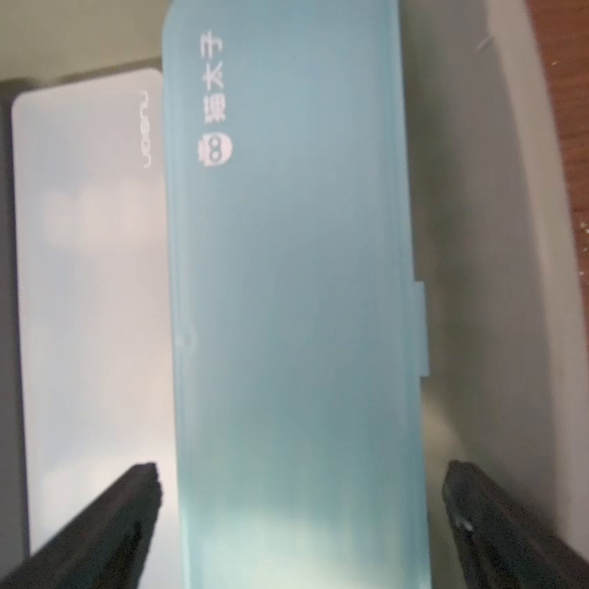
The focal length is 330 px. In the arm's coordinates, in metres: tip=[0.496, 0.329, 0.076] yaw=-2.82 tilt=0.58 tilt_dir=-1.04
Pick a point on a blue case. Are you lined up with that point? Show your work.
Blue case: at (288, 281)
Where the gripper would land: (286, 484)
Gap right in the picture ≈ 0.000 m
Gap up in the picture ≈ 0.055 m
Picture right, in the arm's axes = (cos(yaw), sin(yaw)) = (cos(-2.82), sin(-2.82)) = (-0.949, -0.316)
Picture up, in the arm's axes = (-sin(yaw), cos(yaw)) = (0.316, -0.949)
Move = gap right × picture right + gap up × picture up = 0.000 × (-0.949, -0.316) + 0.055 × (0.316, -0.949) = (0.017, -0.052) m
Target = tip + move = (0.496, 0.329) + (0.017, -0.052) = (0.513, 0.277) m
Distance to move = √(0.017² + (-0.052)²) = 0.055 m
Lined up (within 0.02 m)? 0.055 ≥ 0.02, so no
